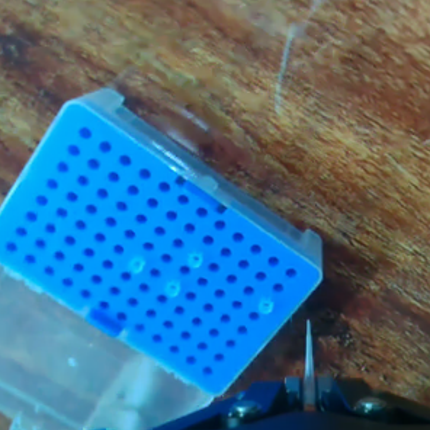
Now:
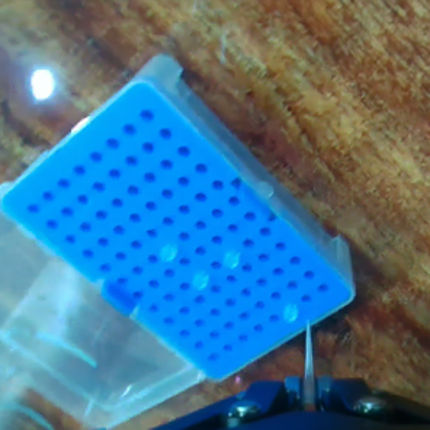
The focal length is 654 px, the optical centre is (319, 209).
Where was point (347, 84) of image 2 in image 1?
[272, 76]
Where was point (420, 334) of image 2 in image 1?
[420, 320]
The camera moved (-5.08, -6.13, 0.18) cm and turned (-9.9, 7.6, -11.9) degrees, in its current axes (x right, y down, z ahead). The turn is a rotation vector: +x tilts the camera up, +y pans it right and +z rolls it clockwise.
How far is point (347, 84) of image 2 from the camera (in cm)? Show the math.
Match in image 1: (272, 76)
Lens distortion: small
Corrected for the turn = (272, 76) rotated by (9.9, -7.6, 11.9) degrees = (222, -67)
Parallax in y = -67 - 84 = -151 px
Pixels from centre = -67 - 209 = -276 px
Depth = (focal length × move down - pixels from centre × move ahead) / parallax = (654 × (-6.13) - (-276) × 0.18) / (-151) = (-4009.02 - (-49.68)) / (-151) = -3959.34 / (-151) = 26.2 cm
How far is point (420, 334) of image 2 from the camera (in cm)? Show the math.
Match in image 1: (420, 320)
Lens distortion: small
Corrected for the turn = (420, 320) rotated by (9.9, -7.6, 11.9) degrees = (319, 215)
Parallax in y = 215 - 334 = -119 px
Pixels from centre = 215 - 209 = 6 px
Depth = (focal length × move down - pixels from centre × move ahead) / parallax = (654 × (-6.13) - 6 × 0.18) / (-119) = (-4009.02 - 1.08) / (-119) = -4010.1 / (-119) = 33.7 cm
